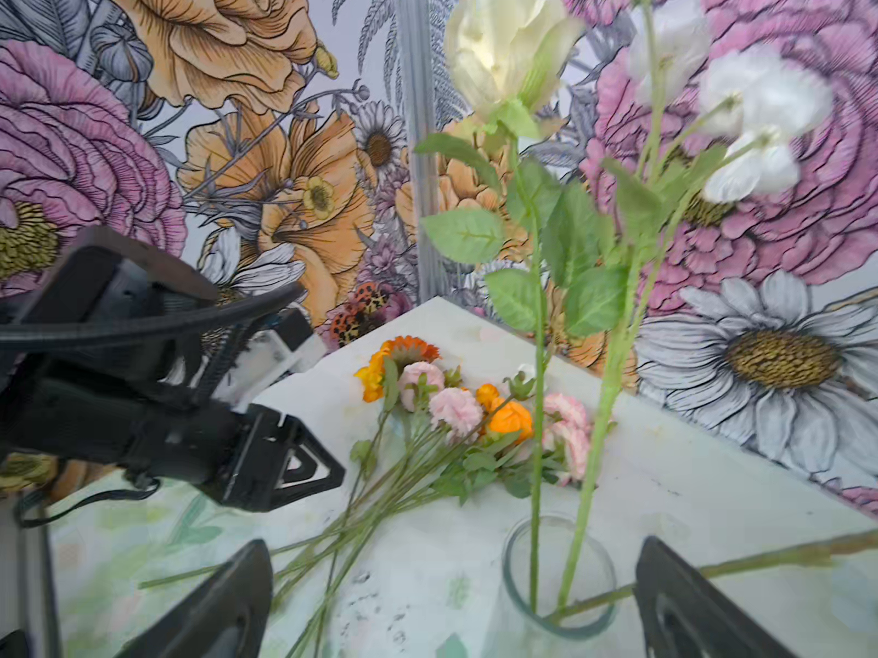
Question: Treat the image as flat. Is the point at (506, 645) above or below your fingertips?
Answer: In the image, the point at (506, 645) is below the fingertips.

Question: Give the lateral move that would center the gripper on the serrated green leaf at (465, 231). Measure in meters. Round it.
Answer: Best guess: 0.01 meters to the right.

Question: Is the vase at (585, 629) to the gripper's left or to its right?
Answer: Confirmed: right.

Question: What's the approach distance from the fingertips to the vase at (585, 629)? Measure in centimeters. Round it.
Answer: About 5 centimeters, forward only.

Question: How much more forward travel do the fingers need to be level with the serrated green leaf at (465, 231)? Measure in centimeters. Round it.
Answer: Around 18 centimeters forward.

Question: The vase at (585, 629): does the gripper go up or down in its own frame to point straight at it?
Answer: You'd move down.

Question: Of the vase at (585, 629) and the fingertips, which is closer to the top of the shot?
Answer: The fingertips are nearer the top of the shot than the vase at (585, 629).

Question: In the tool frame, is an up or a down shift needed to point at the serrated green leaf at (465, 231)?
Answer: Shift up.

